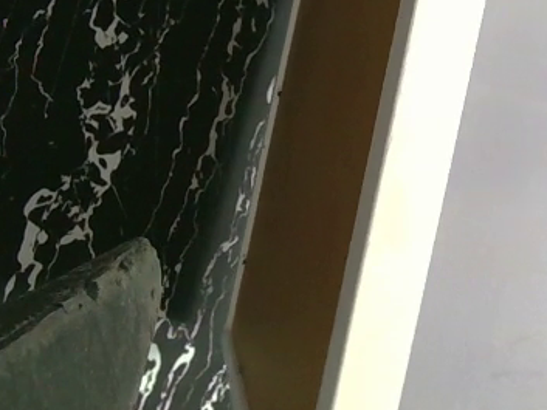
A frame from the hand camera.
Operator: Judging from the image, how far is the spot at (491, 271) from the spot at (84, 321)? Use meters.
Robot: 0.813 meters
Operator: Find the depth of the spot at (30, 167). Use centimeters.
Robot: 41.1 centimeters
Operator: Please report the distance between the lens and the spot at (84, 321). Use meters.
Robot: 0.116 meters
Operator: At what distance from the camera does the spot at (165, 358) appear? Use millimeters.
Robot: 569 millimeters
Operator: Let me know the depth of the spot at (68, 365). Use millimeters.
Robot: 111 millimeters
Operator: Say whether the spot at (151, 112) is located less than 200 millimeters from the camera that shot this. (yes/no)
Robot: no
